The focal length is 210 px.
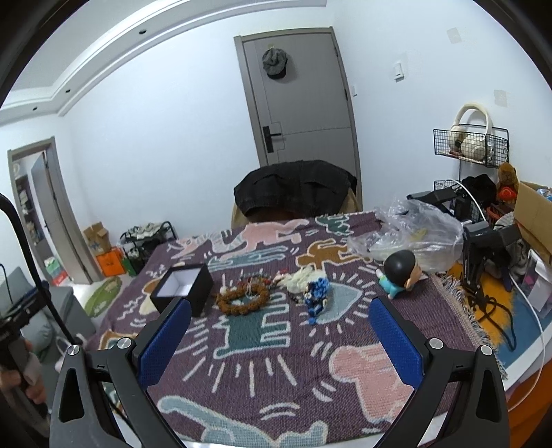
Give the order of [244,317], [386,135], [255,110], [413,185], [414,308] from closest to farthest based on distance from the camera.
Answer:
[414,308] < [244,317] < [413,185] < [386,135] < [255,110]

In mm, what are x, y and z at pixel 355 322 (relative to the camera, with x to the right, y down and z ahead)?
(122, 137, 309)

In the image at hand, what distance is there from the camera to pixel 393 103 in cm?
90.7

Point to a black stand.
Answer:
(482,254)

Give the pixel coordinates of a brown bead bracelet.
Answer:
(243, 297)

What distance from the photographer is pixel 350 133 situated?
5.377 ft

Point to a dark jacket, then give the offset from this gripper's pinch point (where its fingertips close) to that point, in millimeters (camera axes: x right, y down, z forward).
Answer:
[296, 193], offset (65, -209, 702)

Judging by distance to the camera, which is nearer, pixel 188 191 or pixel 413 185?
pixel 413 185

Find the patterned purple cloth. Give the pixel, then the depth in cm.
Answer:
(276,358), 27.9 cm

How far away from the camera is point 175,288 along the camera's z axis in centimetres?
46.7

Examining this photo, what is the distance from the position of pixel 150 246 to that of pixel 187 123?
1240 mm

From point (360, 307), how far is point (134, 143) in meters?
2.255

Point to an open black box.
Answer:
(184,287)

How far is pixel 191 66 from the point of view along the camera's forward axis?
1303mm

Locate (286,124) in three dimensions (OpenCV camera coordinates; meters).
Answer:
(0.062, -0.941, 1.606)

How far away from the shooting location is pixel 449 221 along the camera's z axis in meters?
0.300

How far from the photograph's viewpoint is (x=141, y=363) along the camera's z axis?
56 mm

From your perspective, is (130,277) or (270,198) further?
(130,277)

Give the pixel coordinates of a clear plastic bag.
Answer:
(414, 231)

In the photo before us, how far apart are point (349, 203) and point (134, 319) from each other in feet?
2.613

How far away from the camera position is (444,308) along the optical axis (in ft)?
0.878

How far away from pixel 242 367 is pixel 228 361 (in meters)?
0.026

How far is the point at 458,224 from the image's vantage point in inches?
11.01
